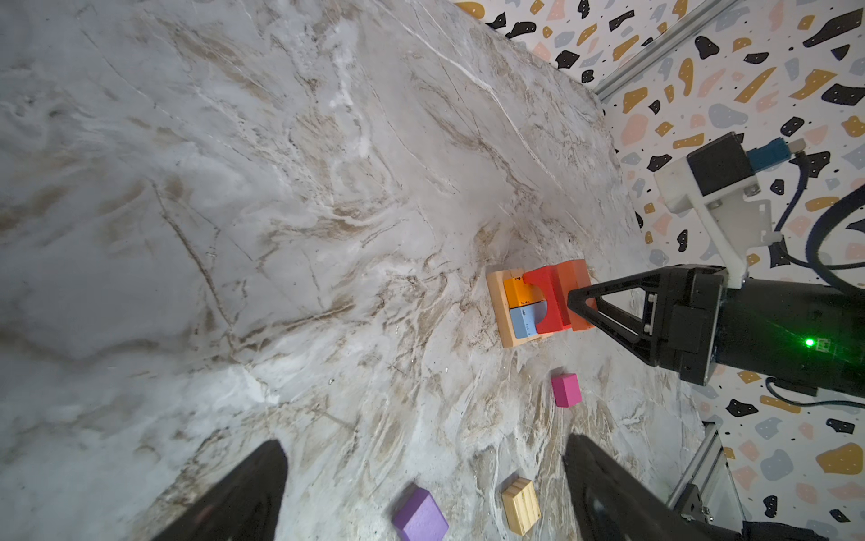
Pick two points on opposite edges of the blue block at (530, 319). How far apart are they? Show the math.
Actual span ≈ 3.3 cm
Edges: (512, 324), (545, 316)
Span in the image = sqrt((545 - 512)^2 + (324 - 316)^2) = 34 px
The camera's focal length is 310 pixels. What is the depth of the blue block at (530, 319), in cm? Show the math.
Distance = focal length * actual span / span in the image = 310 * 3.3 / 34 = 30.1 cm
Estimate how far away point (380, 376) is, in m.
0.24
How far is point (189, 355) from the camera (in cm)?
17.3
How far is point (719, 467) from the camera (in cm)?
61.2
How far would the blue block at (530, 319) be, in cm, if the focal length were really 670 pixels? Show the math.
Distance = focal length * actual span / span in the image = 670 * 3.3 / 34 = 65.0 cm
